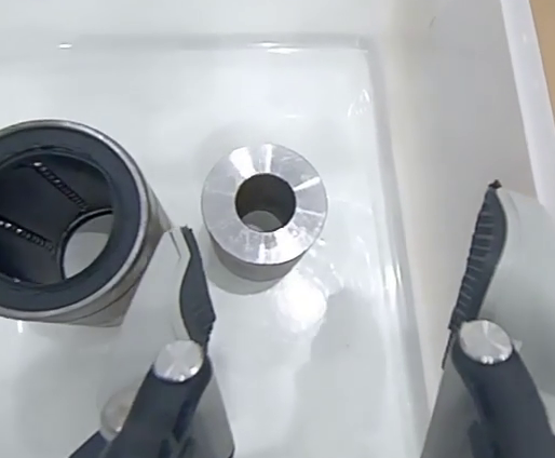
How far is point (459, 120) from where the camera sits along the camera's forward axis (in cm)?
16.0

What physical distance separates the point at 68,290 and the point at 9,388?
0.273 feet

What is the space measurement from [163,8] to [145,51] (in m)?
0.02

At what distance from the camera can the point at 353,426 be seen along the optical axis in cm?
19.7

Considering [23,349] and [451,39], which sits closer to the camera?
[451,39]

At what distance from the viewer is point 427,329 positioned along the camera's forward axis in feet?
0.65

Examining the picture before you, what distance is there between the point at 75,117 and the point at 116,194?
92 mm

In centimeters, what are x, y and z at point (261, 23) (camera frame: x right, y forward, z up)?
(-0.8, 21.5, 8.4)

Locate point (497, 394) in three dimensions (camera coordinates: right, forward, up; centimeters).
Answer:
(3.4, 7.7, -2.6)

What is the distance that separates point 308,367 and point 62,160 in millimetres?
113

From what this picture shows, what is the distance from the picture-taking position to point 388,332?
0.20 m

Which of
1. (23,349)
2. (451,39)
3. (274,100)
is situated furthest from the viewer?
(274,100)

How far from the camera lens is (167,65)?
0.22 m

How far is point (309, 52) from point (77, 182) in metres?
0.11

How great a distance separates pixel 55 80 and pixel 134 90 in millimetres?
30

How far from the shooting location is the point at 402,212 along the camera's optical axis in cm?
21.1

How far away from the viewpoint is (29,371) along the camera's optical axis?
0.635 ft

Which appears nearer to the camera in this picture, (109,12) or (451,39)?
(451,39)

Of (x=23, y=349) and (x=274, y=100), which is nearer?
(x=23, y=349)

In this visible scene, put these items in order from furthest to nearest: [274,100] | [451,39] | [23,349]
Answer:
1. [274,100]
2. [23,349]
3. [451,39]

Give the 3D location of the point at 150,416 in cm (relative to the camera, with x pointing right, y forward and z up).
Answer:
(-2.0, 8.3, -2.9)

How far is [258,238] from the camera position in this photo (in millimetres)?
157

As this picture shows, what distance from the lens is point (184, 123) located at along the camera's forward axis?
0.22 metres
